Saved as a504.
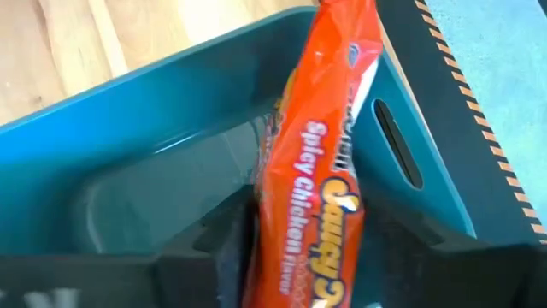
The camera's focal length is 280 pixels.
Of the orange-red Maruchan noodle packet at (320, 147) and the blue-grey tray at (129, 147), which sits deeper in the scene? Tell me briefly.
It's the blue-grey tray.

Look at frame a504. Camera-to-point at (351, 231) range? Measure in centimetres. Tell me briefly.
The camera is 7.8 centimetres from the point at (351, 231).

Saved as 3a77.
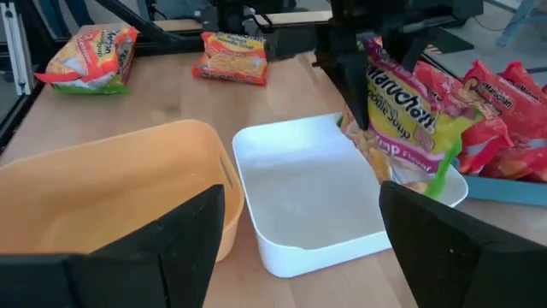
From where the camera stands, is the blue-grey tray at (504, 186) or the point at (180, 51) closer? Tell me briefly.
The blue-grey tray at (504, 186) is nearer the lens.

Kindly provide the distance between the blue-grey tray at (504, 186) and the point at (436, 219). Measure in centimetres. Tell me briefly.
About 31.1 centimetres apart.

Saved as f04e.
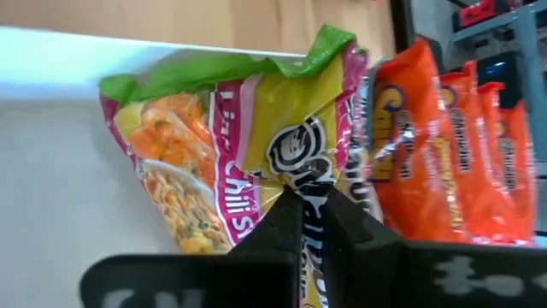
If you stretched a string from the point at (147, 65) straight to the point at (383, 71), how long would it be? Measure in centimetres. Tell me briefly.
Somewhere around 14.5 centimetres.

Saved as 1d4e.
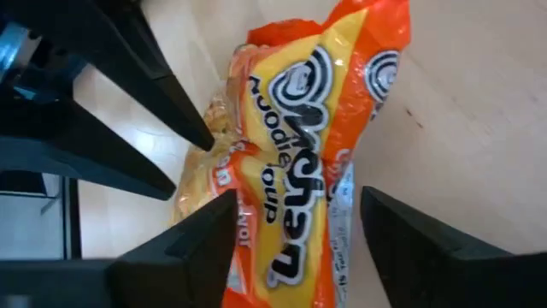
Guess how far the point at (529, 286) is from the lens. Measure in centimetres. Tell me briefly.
It's roughly 4.3 centimetres from the lens.

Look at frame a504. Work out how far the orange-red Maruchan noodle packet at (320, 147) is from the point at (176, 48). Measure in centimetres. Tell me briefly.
Roughly 15.9 centimetres in a straight line.

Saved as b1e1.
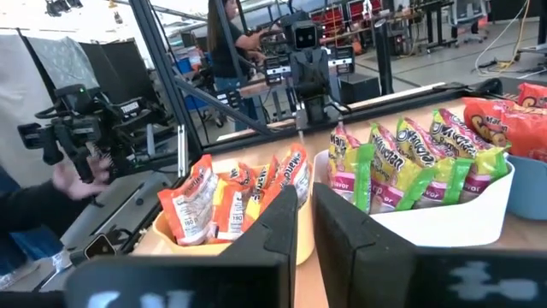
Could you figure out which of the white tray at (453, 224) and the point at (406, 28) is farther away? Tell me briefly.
The farther one is the point at (406, 28).

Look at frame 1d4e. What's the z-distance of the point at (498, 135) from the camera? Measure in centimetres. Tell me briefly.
Roughly 10.0 centimetres.

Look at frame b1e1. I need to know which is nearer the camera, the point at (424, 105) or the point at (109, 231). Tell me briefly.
The closer one is the point at (109, 231).

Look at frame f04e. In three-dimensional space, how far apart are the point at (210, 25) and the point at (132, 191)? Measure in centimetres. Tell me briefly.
Just about 12.7 centimetres.

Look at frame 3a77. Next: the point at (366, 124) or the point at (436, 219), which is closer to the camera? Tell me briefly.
It's the point at (436, 219).

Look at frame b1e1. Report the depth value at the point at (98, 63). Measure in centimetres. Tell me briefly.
It's roughly 323.4 centimetres from the lens.

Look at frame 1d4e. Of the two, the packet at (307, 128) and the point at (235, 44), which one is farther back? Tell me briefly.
The point at (235, 44) lies farther out.

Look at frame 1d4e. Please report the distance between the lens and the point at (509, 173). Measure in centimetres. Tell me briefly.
9.6 centimetres or so.

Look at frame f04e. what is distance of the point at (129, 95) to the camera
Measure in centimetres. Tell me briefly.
It's roughly 12.0 centimetres from the lens.

